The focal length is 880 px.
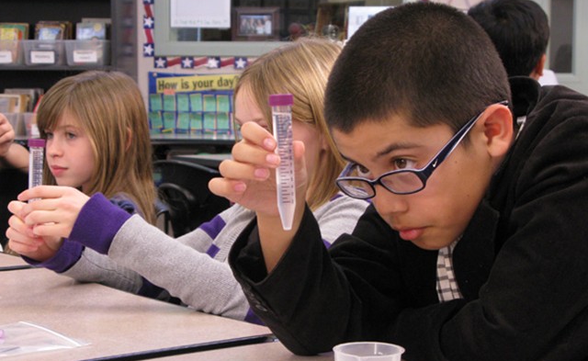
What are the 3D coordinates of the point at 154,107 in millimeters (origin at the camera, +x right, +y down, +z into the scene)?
(-728, -385, 4591)

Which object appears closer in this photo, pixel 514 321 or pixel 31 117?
pixel 514 321

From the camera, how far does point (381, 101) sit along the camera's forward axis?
102cm

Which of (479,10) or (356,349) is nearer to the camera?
(356,349)

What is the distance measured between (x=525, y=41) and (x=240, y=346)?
6.11 feet

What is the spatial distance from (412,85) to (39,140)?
0.81 meters

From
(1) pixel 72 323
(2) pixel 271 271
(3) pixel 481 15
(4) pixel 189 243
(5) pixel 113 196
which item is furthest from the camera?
(3) pixel 481 15

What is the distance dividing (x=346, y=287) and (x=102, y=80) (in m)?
1.37

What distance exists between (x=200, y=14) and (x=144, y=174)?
7.98ft

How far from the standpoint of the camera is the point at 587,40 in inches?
170

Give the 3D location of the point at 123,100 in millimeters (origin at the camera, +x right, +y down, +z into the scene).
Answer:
(-442, -207, 2277)

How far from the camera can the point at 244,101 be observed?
158 centimetres

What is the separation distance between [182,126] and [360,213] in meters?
3.17

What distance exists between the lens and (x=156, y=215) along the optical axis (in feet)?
7.21

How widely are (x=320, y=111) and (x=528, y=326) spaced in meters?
0.70

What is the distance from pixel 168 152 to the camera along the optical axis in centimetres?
432

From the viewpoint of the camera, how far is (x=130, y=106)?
2290 millimetres

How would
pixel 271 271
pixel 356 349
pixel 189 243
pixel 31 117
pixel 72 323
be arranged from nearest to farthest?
pixel 356 349
pixel 271 271
pixel 72 323
pixel 189 243
pixel 31 117

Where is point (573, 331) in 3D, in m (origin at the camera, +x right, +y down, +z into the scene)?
(0.31, 0.16, 0.95)

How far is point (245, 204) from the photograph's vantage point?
1029 mm

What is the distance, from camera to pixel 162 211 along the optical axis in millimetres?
2228

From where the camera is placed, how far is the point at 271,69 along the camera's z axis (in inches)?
61.6
